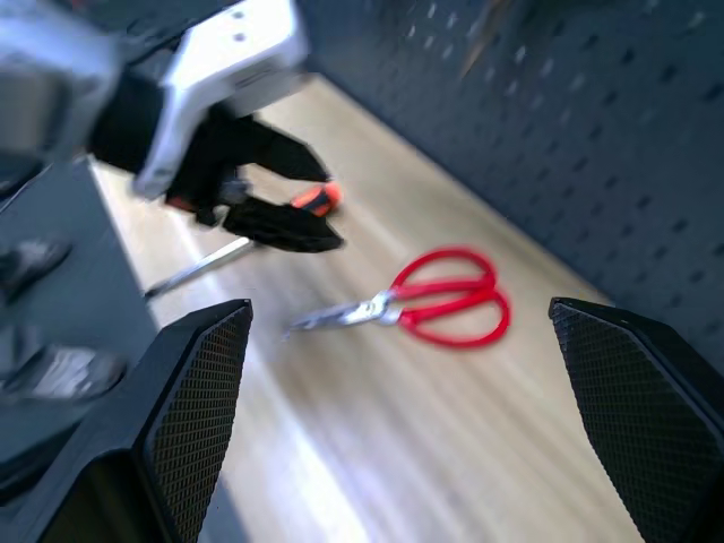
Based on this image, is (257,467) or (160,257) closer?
(257,467)

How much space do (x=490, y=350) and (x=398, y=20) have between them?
0.314 metres

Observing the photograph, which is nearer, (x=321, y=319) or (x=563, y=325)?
(x=563, y=325)

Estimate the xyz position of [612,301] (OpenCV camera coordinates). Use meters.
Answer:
(0.208, 0.027, 0.360)

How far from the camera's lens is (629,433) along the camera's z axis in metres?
0.075

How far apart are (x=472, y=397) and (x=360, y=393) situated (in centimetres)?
8.0

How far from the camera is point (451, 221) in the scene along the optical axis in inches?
16.12

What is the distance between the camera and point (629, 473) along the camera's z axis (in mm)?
76

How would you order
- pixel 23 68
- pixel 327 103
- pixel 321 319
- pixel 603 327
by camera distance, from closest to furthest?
pixel 603 327
pixel 23 68
pixel 321 319
pixel 327 103

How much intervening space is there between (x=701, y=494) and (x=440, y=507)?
0.800 feet

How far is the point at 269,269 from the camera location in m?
0.395

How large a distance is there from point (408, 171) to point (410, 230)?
0.241ft

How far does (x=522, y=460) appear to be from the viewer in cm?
28.7

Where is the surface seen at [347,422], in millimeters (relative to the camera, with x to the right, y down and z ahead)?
(-6, 107, 311)

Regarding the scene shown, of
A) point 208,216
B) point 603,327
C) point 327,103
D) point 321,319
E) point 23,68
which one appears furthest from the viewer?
point 327,103

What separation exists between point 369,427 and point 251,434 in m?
0.082

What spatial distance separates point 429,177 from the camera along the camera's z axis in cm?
44.1

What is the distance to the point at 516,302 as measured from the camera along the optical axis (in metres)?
0.358

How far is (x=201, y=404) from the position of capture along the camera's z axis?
2.89 inches

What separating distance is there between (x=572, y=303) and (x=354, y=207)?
0.342 metres

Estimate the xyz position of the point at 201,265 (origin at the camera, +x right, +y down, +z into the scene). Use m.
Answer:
(-0.136, -0.003, 0.396)

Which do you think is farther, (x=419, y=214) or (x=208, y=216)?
(x=419, y=214)

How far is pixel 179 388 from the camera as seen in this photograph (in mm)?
66
